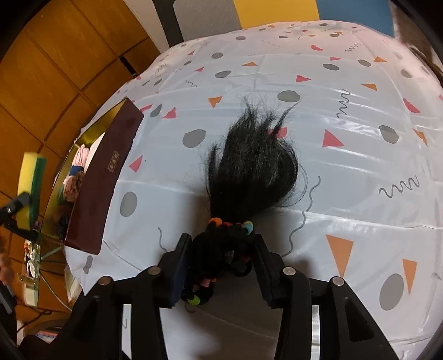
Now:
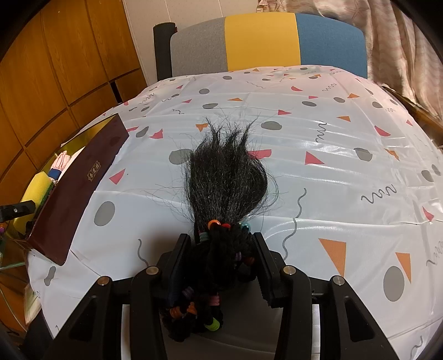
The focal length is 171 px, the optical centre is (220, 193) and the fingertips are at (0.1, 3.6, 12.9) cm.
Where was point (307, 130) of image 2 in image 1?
[328, 102]
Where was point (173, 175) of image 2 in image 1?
[188, 161]
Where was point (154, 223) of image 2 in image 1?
[173, 213]
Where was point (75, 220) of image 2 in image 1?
[103, 210]
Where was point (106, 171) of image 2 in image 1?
[126, 158]
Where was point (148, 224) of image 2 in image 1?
[167, 214]
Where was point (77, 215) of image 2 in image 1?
[105, 206]
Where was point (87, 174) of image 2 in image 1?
[107, 166]
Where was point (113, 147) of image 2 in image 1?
[130, 130]
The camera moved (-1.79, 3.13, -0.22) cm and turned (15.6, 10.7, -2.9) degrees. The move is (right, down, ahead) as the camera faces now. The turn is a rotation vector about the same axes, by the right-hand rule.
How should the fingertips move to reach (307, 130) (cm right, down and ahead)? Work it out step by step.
In image 1: (328, 102)
Lens distortion: too large to triangulate
Depth by eye ~ 21.0 cm
Right of the camera ~ 12.5 cm
Down from the camera ~ -9.0 cm
Offset = (right, down, depth) - fingertips = (12.5, -9.0, 21.0) - (0.1, 3.6, 12.9) = (12.4, -12.6, 8.1) cm
Would closing now pinch that exact spot? no
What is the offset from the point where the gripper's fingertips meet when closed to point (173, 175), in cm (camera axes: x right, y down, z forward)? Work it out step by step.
In image 1: (188, 161)
Lens distortion: small
Without the rotation = (188, 161) rotated by (-15.6, -10.7, 2.9) degrees = (154, 205)
Disparity in y = 205 - 175 = 30 px
Pixels from centre = 205 - 193 = 12 px
Depth = (focal length * move down - pixels from centre * move ahead) / disparity = (171 * 3.13 - 12 * (-0.22)) / 30 = (535.23 - (-2.64)) / 30 = 537.87 / 30 = 17.9 cm
Right of the camera ~ -5.1 cm
Down from the camera ~ -1.9 cm
Offset = (right, down, depth) - fingertips = (-5.1, -1.9, 17.9) - (0.1, 3.6, 12.9) = (-5.2, -5.5, 5.0) cm
Would closing now pinch that exact spot? no
